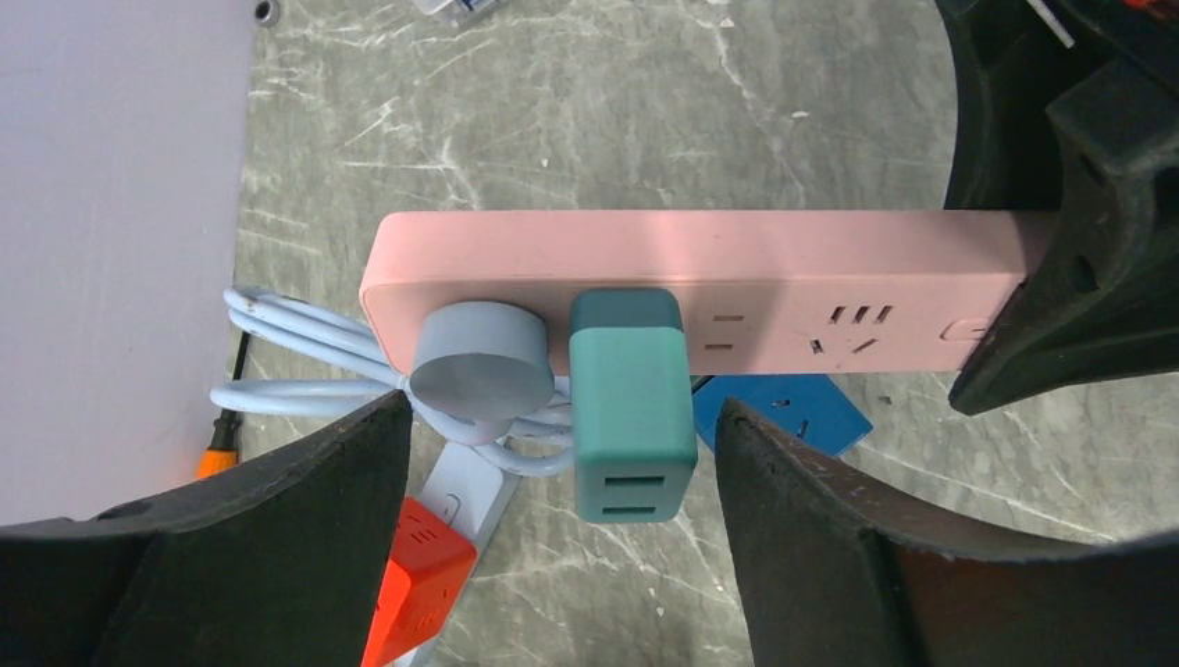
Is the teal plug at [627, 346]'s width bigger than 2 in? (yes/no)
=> No
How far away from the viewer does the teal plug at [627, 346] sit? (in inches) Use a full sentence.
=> The teal plug at [627, 346] lies at roughly 5.3 in from the camera.
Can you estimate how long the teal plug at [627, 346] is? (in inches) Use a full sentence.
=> The true length of the teal plug at [627, 346], not its pixel size, is 2.2 in.
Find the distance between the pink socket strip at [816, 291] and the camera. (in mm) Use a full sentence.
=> Measured from the camera, the pink socket strip at [816, 291] is 150 mm away.
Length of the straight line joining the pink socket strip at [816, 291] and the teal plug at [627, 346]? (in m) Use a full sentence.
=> A string stretched from the pink socket strip at [816, 291] to the teal plug at [627, 346] would measure 0.052 m.
